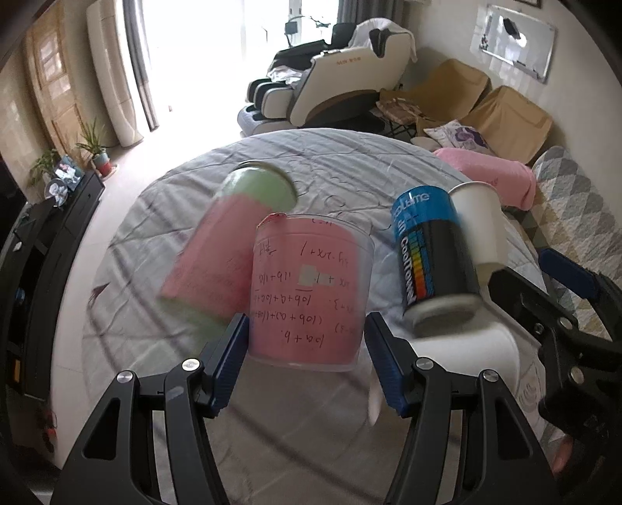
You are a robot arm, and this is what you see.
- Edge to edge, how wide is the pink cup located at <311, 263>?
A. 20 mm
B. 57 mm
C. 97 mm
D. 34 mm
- B. 57 mm
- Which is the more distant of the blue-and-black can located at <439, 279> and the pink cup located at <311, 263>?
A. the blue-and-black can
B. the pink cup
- A. the blue-and-black can
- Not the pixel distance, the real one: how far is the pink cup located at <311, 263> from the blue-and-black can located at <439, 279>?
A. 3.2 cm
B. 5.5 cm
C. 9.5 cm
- C. 9.5 cm
